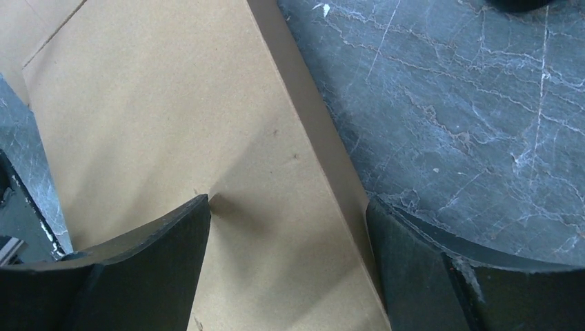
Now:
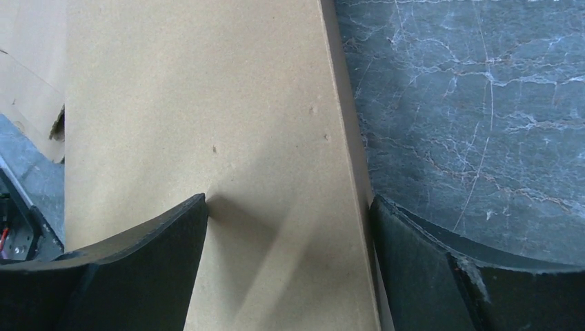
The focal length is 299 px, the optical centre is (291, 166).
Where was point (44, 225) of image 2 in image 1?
[13, 176]
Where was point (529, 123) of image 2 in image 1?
out of view
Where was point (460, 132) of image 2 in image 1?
hidden
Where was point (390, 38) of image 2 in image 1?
[514, 156]
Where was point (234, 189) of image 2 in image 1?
moved
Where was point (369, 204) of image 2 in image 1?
on the gripper
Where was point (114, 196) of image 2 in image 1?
hidden
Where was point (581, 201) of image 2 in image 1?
out of view
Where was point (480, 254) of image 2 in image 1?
on the gripper
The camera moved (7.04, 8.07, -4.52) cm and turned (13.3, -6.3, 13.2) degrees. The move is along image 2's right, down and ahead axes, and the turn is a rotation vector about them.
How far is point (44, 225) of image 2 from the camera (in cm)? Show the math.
Same point in image 1: (13, 176)
Lens distortion: small
Without the rotation = (13, 176) rotated by (-13.3, 6.3, -13.2) degrees = (72, 301)
Parallax in y = 301 - 225 = 76 px
Pixels from centre = 301 - 166 = 135 px
Depth = (focal length * move down - pixels from centre * move ahead) / parallax = (299 * 8.07 - 135 * (-4.52)) / 76 = (2412.93 - (-610.2)) / 76 = 3023.13 / 76 = 39.8 cm
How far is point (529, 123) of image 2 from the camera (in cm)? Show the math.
Same point in image 1: out of view, so can't triangulate
Estimated depth: about 14.7 cm
